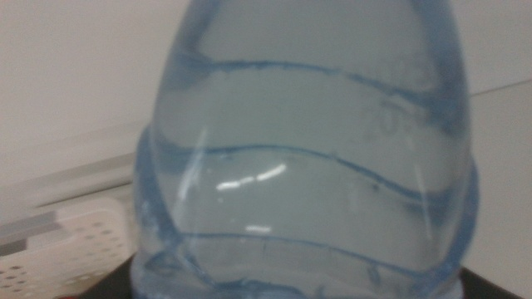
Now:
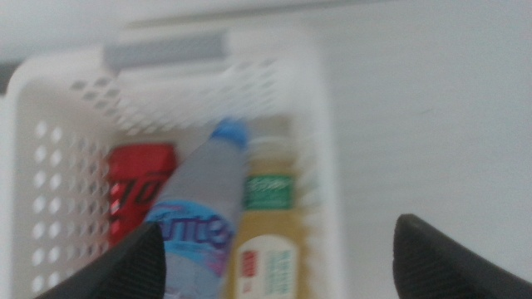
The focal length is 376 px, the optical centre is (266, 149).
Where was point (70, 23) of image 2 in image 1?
out of view
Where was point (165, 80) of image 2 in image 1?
[28, 253]
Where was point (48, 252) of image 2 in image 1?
out of view
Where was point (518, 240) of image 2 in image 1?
out of view
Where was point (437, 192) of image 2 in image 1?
out of view
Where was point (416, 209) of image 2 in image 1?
out of view
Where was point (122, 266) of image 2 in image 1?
on the gripper
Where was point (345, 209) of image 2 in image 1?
out of view
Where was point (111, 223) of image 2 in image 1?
out of view
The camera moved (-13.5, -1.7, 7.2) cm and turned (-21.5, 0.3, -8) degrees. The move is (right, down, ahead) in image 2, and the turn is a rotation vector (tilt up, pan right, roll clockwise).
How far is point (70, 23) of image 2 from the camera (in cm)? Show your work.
Match in image 1: out of view, so can't triangulate
Depth ≈ 35.9 cm
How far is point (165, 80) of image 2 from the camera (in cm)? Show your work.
Match in image 1: (28, 253)
Lens distortion: small
Without the rotation = (28, 253) rotated by (21.5, -0.3, 8) degrees = (27, 76)
Parallax in x = 27 - 165 = -138 px
Pixels from centre = 27 - 266 = -239 px
Depth = (focal length · move right - pixels from centre · move ahead) / parallax = (376 · (-13.5) - (-239) · 7.2) / (-138) = (-5076 - (-1720.8)) / (-138) = -3355.2 / (-138) = 24.3 cm
